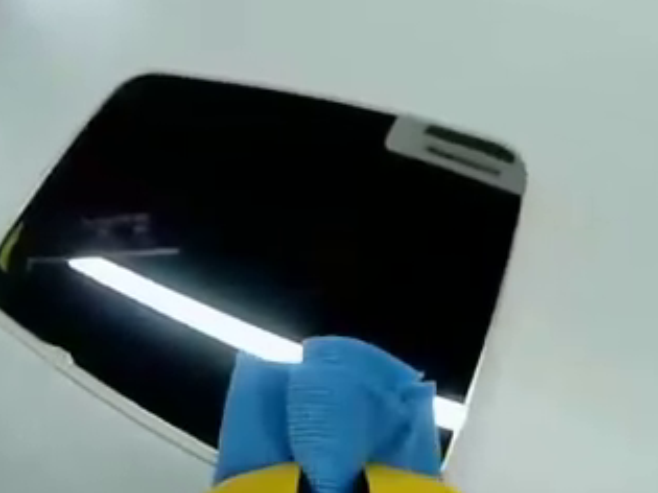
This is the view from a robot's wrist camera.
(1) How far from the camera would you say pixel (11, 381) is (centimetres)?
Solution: About 15.2 cm.
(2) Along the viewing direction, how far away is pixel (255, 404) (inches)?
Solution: About 4.8 in.
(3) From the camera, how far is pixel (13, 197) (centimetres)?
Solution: About 20.9 cm.
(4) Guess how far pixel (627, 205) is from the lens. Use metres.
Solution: About 0.168 m.
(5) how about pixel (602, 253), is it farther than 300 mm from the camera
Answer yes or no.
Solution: No.
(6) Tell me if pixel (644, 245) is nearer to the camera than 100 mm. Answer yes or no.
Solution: No.
